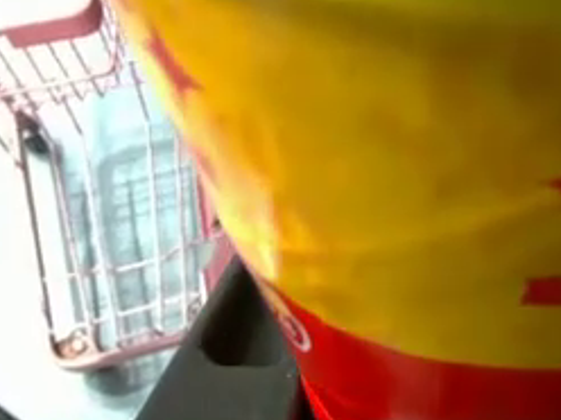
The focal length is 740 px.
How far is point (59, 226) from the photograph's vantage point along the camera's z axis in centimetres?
138.3

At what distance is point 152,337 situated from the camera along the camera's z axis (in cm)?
124.0

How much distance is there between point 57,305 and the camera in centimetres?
130.9

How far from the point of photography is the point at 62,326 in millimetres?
1290

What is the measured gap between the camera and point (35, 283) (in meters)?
1.336

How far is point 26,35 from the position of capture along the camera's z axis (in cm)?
68.6

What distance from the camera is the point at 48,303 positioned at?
4.229 ft

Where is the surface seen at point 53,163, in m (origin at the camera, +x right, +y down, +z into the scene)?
(-0.398, -0.085, 1.439)

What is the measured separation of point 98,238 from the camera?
54.09 inches

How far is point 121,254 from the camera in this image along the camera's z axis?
1.348 m
